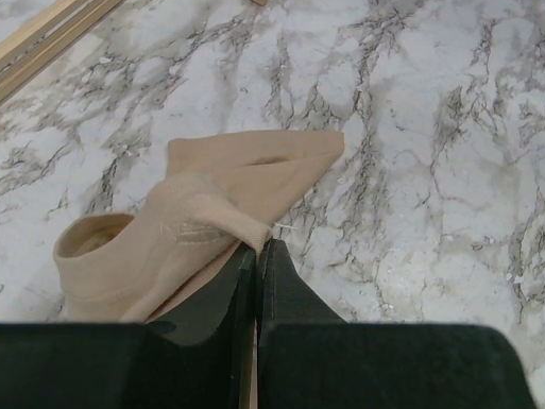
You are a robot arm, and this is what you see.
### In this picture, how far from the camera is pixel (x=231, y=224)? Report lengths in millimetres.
From the viewpoint of this photo, pixel (x=231, y=224) is 146 millimeters away.

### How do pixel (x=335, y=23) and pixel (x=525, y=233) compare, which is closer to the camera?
In the comparison between pixel (x=335, y=23) and pixel (x=525, y=233), the closer to the camera is pixel (x=525, y=233).

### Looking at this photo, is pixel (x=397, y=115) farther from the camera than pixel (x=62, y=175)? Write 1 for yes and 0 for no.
1

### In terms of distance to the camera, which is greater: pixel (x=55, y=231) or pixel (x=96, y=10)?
From the camera's viewpoint, the farther of pixel (x=55, y=231) and pixel (x=96, y=10) is pixel (x=96, y=10).

